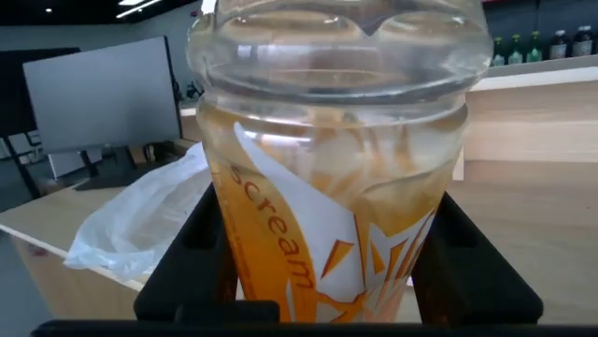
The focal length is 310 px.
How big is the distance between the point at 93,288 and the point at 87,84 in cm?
65.5

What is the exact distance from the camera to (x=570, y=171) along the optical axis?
46.3 centimetres

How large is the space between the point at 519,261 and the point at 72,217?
83.9cm

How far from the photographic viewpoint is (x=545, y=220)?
1.225 ft

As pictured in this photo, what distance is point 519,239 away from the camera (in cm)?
35.1

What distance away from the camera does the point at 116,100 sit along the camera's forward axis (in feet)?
2.815

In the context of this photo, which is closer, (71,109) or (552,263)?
(552,263)

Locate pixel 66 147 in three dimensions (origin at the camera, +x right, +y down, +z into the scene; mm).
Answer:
(-731, -66, 955)

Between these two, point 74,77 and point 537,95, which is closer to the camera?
point 537,95

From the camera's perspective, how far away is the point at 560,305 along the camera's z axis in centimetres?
26.5

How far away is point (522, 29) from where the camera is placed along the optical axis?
5.427 feet

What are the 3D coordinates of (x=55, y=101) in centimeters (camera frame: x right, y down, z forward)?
(-75.0, -20.6, 93.3)

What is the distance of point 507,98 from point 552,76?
0.073 m

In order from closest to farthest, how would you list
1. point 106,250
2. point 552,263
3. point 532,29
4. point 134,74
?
1. point 552,263
2. point 106,250
3. point 134,74
4. point 532,29

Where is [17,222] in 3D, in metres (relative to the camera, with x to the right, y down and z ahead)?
(-0.666, 0.128, 0.717)

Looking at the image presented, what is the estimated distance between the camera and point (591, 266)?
0.297m

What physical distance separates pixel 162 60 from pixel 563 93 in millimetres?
845

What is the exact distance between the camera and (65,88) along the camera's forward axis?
2.986 ft

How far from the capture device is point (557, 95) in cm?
46.7

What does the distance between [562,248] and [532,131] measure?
0.255 meters

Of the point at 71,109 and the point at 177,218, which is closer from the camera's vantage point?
the point at 177,218

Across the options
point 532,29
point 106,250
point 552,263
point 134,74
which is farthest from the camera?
point 532,29

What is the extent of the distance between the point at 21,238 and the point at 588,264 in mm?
915
